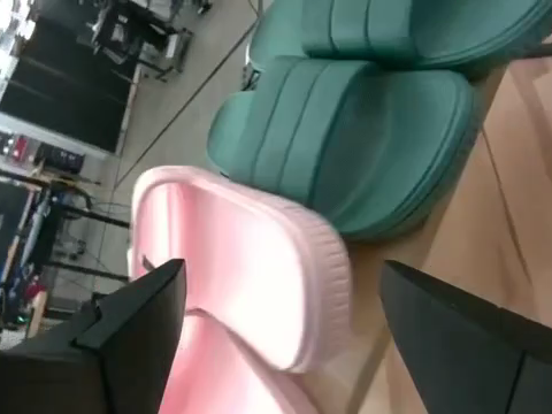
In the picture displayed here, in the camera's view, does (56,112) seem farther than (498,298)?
Yes

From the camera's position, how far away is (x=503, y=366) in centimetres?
6.4

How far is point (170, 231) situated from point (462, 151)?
20.0 centimetres

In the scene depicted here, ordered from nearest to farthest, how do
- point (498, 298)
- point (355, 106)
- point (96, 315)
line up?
point (96, 315)
point (355, 106)
point (498, 298)

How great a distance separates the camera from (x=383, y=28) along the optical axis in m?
0.192

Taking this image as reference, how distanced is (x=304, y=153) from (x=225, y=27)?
3667 mm

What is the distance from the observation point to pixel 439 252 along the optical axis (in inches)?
13.77

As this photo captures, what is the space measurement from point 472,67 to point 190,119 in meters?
3.494

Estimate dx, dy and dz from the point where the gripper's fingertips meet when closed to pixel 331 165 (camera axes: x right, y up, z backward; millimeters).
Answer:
(26, 42, -89)

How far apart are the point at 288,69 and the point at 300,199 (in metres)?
0.085

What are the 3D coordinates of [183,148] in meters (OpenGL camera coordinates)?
(-0.854, 0.533, -3.383)

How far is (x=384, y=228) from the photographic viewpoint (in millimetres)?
188

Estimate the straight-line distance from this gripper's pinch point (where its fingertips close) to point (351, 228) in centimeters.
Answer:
9.3

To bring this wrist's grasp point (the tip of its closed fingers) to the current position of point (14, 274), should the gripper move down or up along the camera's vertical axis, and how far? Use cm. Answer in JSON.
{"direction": "down", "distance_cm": 50.2}

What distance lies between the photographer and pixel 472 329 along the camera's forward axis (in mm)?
70

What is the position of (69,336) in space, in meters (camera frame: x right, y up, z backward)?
(-0.035, -0.022, -0.060)

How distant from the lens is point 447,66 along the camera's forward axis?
0.186 m

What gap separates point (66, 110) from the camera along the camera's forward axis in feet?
15.619

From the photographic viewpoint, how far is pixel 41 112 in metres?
4.614

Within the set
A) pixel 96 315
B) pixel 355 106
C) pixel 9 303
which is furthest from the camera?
pixel 9 303

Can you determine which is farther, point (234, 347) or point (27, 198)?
point (27, 198)

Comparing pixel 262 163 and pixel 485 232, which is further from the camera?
pixel 485 232

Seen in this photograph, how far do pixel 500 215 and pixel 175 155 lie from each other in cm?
340.9

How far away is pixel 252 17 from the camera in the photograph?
301.9 centimetres

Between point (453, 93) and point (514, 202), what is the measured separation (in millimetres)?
188

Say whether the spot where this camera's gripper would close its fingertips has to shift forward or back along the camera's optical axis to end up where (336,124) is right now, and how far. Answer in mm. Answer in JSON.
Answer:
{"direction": "forward", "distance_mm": 88}

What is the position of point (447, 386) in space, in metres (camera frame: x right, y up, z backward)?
(0.035, -0.037, -0.078)
